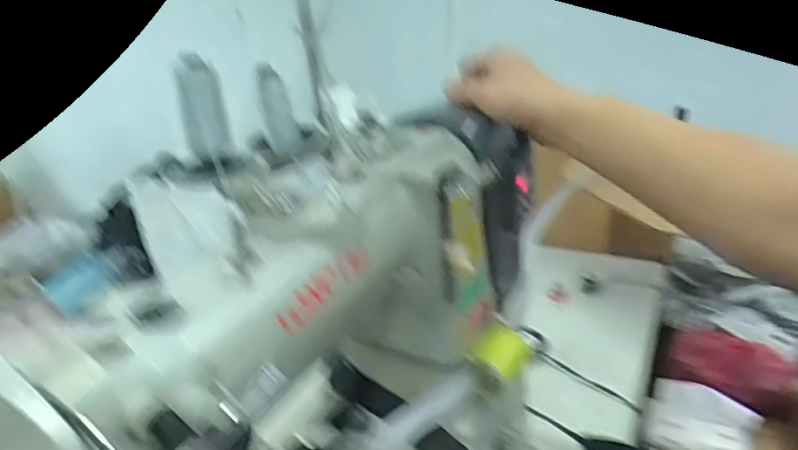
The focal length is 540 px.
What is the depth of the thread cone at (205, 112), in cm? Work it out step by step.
Opposite edges: (191, 51), (212, 159)
True size ≈ 13.6 cm
Size in pixels = √((212 - 191)² + (159 - 51)²) = 110 px
Depth = focal length × true size / size in pixels = 540 × 13.6 / 110 = 66.8 cm
